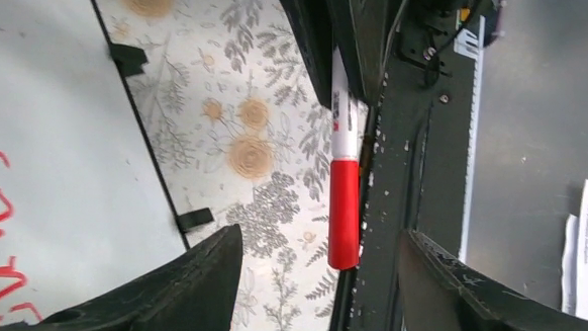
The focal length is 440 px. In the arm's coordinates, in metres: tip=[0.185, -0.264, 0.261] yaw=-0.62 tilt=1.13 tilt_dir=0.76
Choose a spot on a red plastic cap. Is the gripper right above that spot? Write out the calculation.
Red plastic cap: pixel (345, 242)
Spot straight below the gripper: (215, 268)
Gap right in the image ≈ 0.016 m
Gap up in the image ≈ 0.002 m
Image right, in the arm's axes = (cos(yaw), sin(yaw)) = (cos(-0.62), sin(-0.62)) = (0.814, -0.581)
Image up, in the arm's axes = (-sin(yaw), cos(yaw)) = (0.581, 0.814)
Move = gap right × image right + gap up × image up = 0.016 × (0.814, -0.581) + 0.002 × (0.581, 0.814) = (0.014, -0.008) m
Goal = tip + move = (0.185, -0.264) + (0.014, -0.008) = (0.199, -0.272) m
Length of the move = √(0.014² + (-0.008)²) = 0.016 m
Lined up (within 0.02 m)? 0.016 < 0.02, so yes
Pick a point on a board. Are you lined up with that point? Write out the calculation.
Board: pixel (34, 222)
Spot straight below the gripper: (215, 268)
Gap right in the image ≈ -0.114 m
Gap up in the image ≈ 0.018 m
Image right, in the arm's axes = (cos(yaw), sin(yaw)) = (cos(-0.62), sin(-0.62)) = (0.814, -0.581)
Image up, in the arm's axes = (-sin(yaw), cos(yaw)) = (0.581, 0.814)
Move = gap right × image right + gap up × image up = -0.114 × (0.814, -0.581) + 0.018 × (0.581, 0.814) = (-0.082, 0.081) m
Goal = tip + move = (0.185, -0.264) + (-0.082, 0.081) = (0.103, -0.183) m
Length of the move = √((-0.082)² + 0.081²) = 0.115 m
Lined up (within 0.02 m)? 0.115 ≥ 0.02, so no
